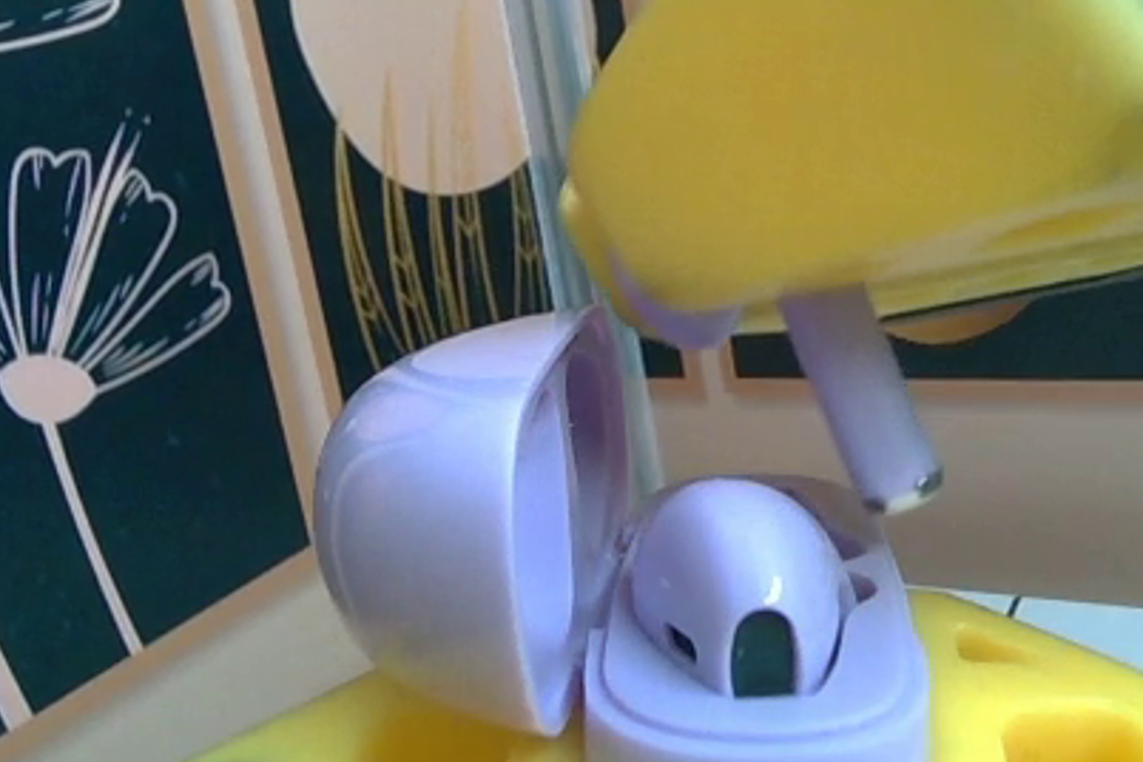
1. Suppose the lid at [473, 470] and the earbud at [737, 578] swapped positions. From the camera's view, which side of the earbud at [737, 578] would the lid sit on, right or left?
right
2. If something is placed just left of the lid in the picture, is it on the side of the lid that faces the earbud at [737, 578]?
no
